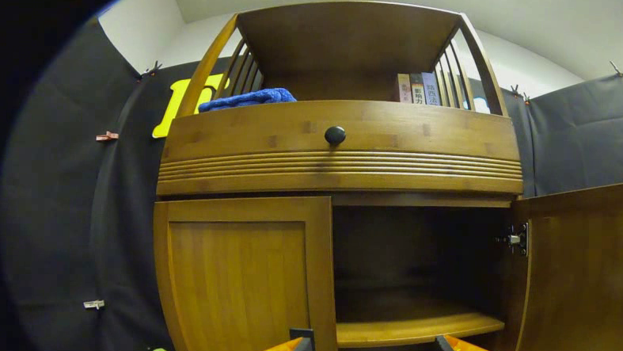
**Is the shoe cabinet at pixel (343, 154) out past 200 mm from the camera?**
yes

**I'd like the distance from the camera to the spot at pixel (431, 188). A rough figure will do.**
about 299 mm

**Could you check if the spot at pixel (330, 161) is closer to the camera than 200 mm?**
no

**How much depth separates the spot at pixel (567, 276) from the spot at pixel (453, 54)? A rough figure will do.**
about 389 mm

**How far into the scene is the spot at pixel (516, 188), counting from the camera? A rough figure will do.**
about 274 mm

